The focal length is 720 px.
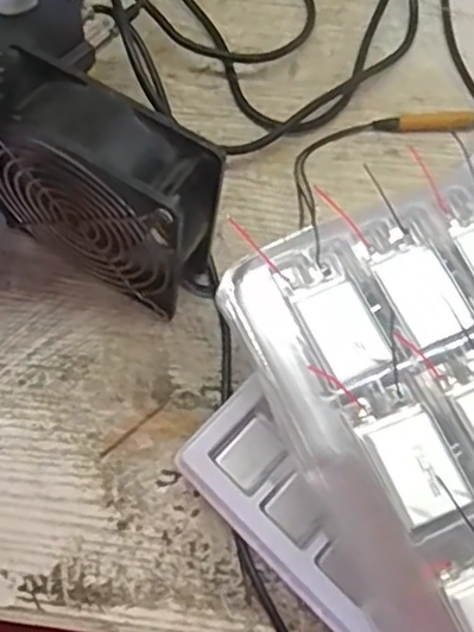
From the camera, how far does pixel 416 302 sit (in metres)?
0.304

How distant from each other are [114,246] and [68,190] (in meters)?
0.042

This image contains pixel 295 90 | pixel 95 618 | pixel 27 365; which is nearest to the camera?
pixel 95 618

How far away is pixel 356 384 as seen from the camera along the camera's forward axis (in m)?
0.292

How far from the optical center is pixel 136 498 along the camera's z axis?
0.373 metres

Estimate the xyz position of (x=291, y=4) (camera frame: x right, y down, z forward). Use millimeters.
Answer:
(37, -220, 511)

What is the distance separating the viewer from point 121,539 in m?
0.365

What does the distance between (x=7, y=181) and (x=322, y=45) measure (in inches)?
9.77

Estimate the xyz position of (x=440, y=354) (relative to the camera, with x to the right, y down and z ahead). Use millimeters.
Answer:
(79, 15, 301)

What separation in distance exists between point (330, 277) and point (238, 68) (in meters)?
0.236

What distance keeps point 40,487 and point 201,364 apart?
4.30 inches

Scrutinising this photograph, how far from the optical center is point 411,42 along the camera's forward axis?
0.505 m

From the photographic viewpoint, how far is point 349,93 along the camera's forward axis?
1.573 ft

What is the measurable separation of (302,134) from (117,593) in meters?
0.296

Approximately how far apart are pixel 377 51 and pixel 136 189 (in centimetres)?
26.8

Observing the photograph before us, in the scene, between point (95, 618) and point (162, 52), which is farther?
point (162, 52)

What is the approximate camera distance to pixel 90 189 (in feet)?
1.065

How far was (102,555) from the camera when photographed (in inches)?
14.20

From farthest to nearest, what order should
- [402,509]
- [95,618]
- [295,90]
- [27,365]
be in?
[295,90] > [27,365] > [95,618] > [402,509]

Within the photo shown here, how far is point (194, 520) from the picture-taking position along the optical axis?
373mm

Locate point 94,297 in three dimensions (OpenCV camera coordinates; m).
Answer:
(-0.084, -0.011, 0.413)

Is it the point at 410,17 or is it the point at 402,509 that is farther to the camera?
the point at 410,17

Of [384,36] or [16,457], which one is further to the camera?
[384,36]
